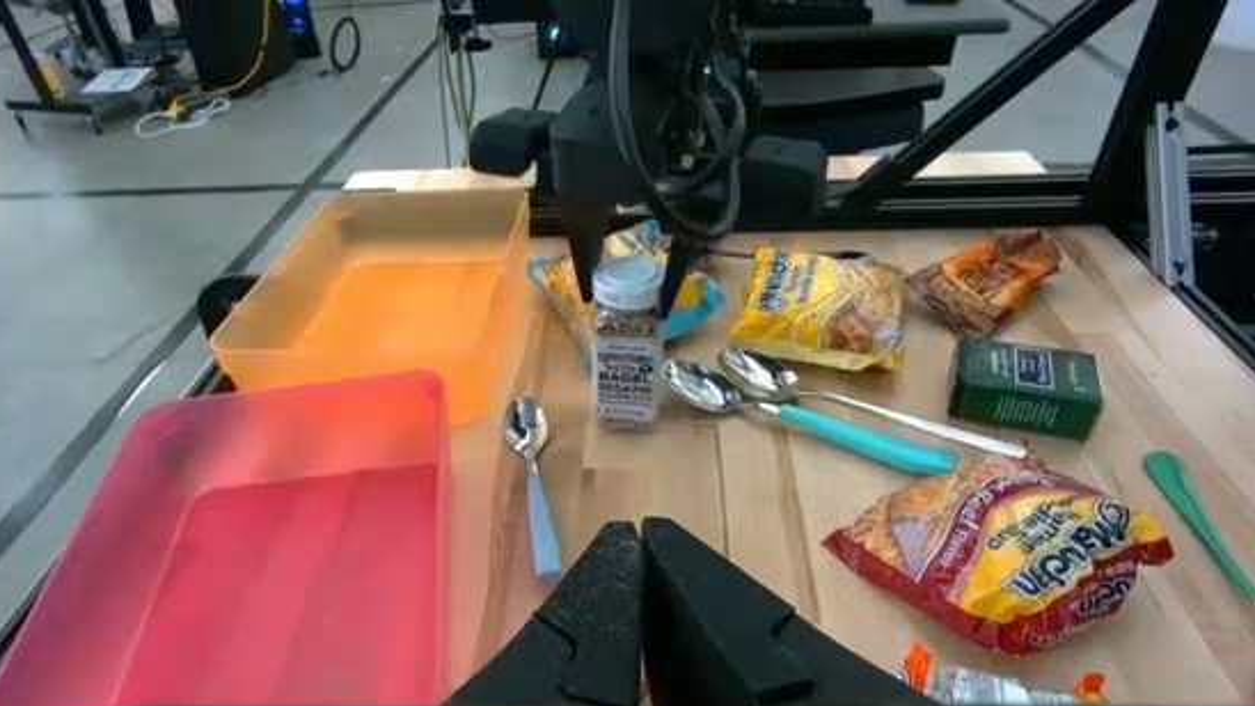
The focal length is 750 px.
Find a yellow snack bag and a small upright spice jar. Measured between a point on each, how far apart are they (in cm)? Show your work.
Yellow snack bag: at (816, 308), depth ≈ 53.1 cm
Small upright spice jar: at (626, 344), depth ≈ 45.0 cm
Difference across the image ≈ 14.7 cm
Depth difference = 53.1 - 45.0 = 8.1 cm
Straight-line distance = √(difference across the image² + depth difference²) = √(14.7² + 8.1²) = 16.8 cm
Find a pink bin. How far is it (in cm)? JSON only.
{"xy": [264, 546], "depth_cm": 44.4}
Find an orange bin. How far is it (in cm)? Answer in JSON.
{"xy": [379, 292], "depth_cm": 66.9}
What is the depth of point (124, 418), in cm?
211.8
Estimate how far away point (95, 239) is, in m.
3.05
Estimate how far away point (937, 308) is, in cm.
57.6
